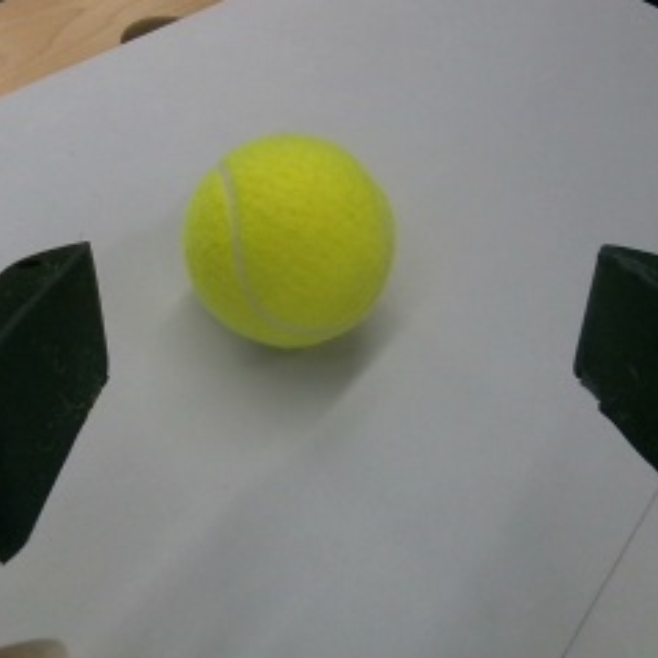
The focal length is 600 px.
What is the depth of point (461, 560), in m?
0.18
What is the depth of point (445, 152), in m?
0.28
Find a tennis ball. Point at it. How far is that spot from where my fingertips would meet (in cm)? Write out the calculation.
Where the fingertips would meet: pixel (330, 303), depth ≈ 10.8 cm
Tennis ball: pixel (289, 215), depth ≈ 16.3 cm
Forward = object depth - fingertip depth = 16.3 - 10.8 = 5.5 cm
Right of the fingertips ≈ -0.9 cm
Down from the fingertips ≈ -2.6 cm
Straight-line distance = √(forward² + right² + down²) = √(5.5² + (-0.9)² + (-2.6)²) = 6.1 cm
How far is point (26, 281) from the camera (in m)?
0.09
